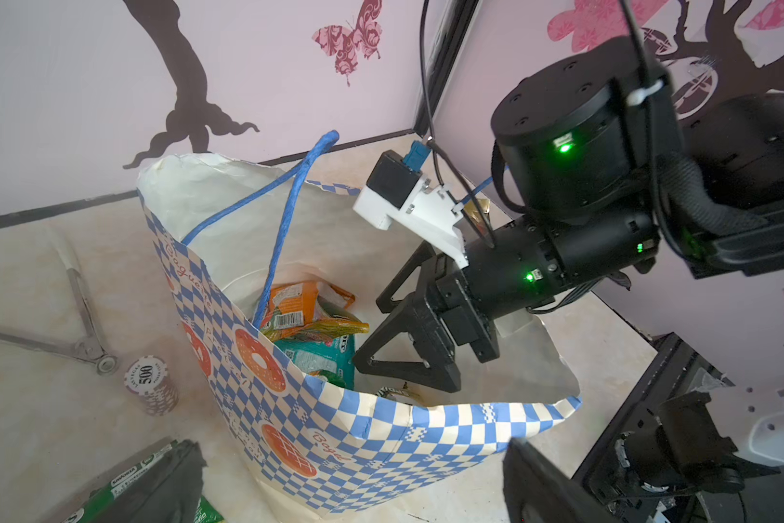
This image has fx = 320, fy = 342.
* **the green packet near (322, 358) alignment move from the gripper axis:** left 0.03 m / down 0.19 m
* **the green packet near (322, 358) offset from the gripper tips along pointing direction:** 0.27 m
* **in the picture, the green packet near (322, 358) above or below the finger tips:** above
